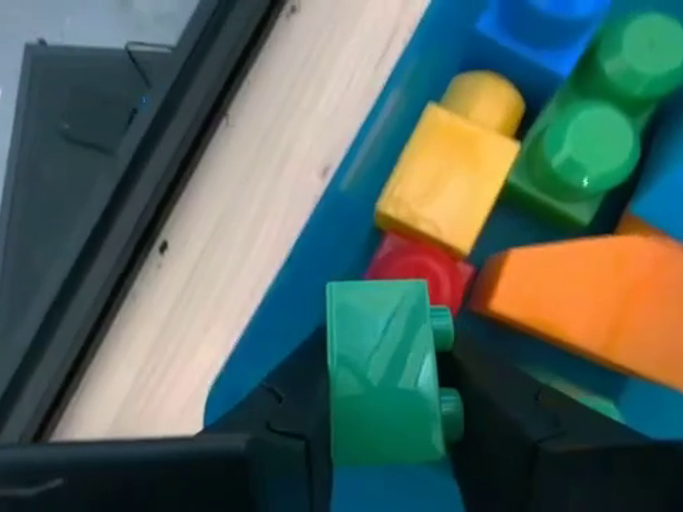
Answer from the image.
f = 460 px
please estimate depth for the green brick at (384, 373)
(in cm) 7.9 centimetres from the camera.
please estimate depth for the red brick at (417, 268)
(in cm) It's about 12.9 centimetres away.
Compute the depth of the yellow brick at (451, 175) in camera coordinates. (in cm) About 13.4 centimetres from the camera.
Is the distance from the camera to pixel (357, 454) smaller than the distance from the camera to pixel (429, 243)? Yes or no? Yes
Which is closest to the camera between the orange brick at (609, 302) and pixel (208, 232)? I'd say the orange brick at (609, 302).
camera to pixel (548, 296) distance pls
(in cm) About 13.0 centimetres from the camera.
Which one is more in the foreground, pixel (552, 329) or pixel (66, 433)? Pixel (552, 329), by the look of it.
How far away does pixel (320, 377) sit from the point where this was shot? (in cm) About 7.8 centimetres.
